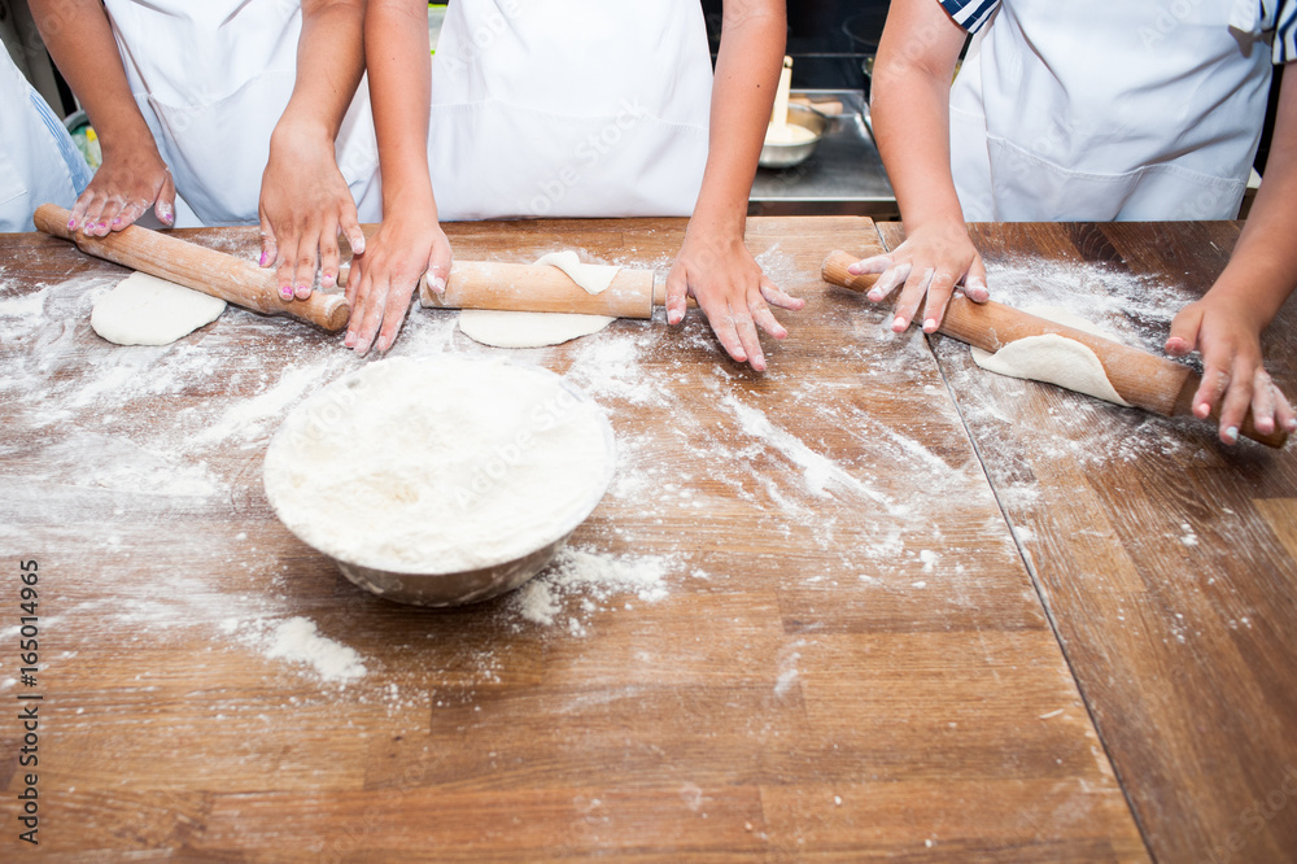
1. Of the two, the bowl of flour at [441, 475] and the wooden rolling pin at [1114, 357], which one is farther back? Return JSON.
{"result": "wooden rolling pin"}
2. How far away does the metal bowl at [429, 572] sit from the point where this was shot (mm)? Return JSON.
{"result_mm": 540}
3. What's the distance between the flattened dough at [1055, 358] and point [8, 663] (mm)? Return JSON.
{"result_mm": 845}
4. What depth would a depth sensor at the camera report for the flattened dough at [1055, 358] (mm)? Return JSON.
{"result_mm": 806}
5. Between point [474, 440] and the bowl of flour at [441, 475], what's the distance (mm)? Return JSON.
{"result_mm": 39}
